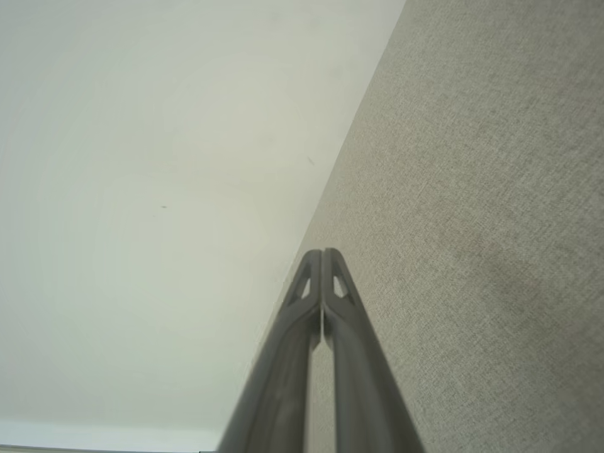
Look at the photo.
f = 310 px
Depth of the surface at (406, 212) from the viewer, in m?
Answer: I'd say 0.243 m.
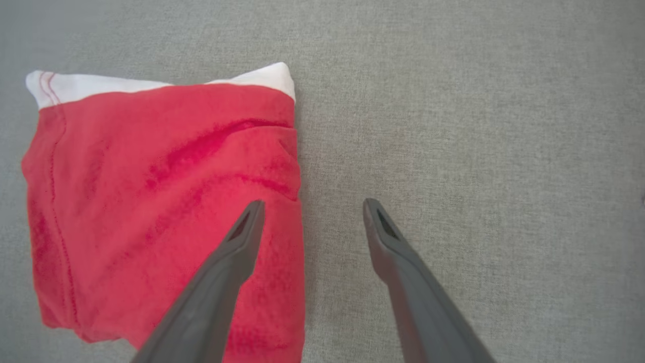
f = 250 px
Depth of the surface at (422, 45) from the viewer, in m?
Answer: I'd say 0.180 m.
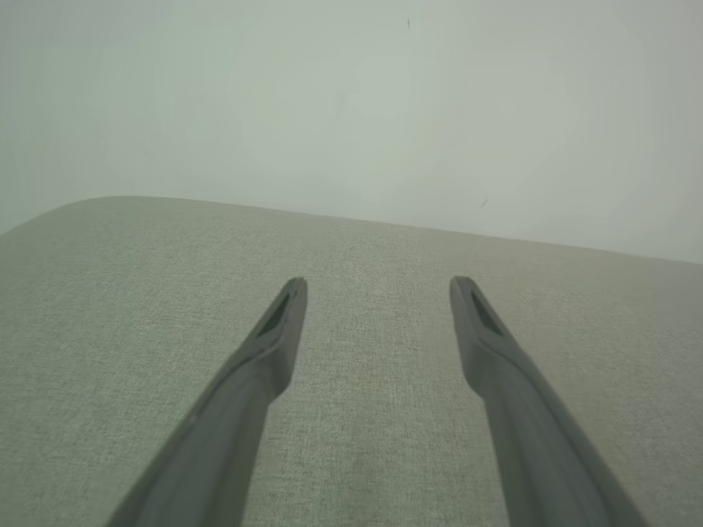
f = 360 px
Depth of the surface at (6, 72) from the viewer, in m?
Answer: I'd say 0.567 m.
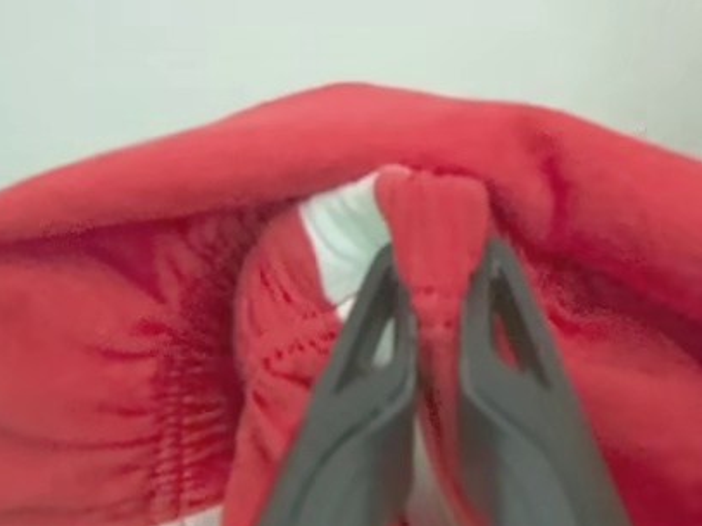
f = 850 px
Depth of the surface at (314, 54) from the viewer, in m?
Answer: I'd say 0.564 m.
